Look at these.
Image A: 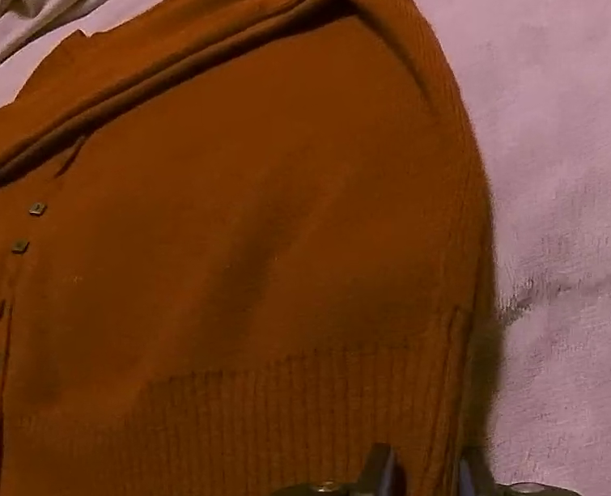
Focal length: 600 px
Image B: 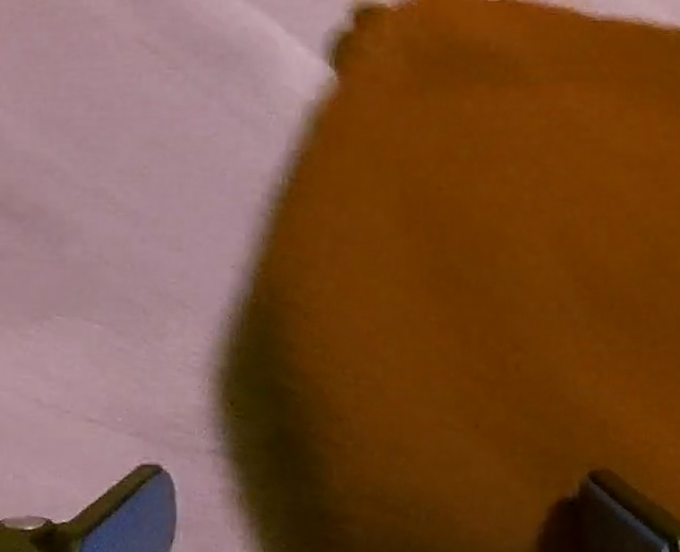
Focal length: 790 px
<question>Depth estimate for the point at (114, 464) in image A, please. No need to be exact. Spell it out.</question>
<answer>twenty centimetres</answer>
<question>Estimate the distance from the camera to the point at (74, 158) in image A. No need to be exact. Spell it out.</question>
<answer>thirty-six centimetres</answer>
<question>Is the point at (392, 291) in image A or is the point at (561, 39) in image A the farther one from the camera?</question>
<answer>the point at (561, 39) in image A</answer>
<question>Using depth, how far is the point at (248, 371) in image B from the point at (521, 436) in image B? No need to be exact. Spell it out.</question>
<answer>six centimetres</answer>
